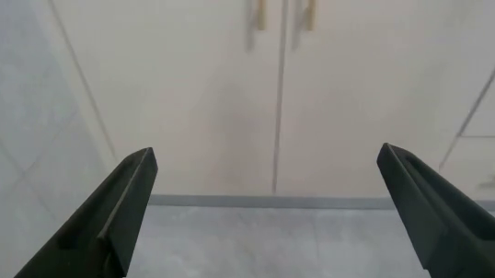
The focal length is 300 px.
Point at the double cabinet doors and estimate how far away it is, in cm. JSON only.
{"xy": [274, 83], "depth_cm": 57.2}
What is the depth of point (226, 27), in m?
0.505
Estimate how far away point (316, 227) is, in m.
0.846
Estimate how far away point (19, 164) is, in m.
0.488
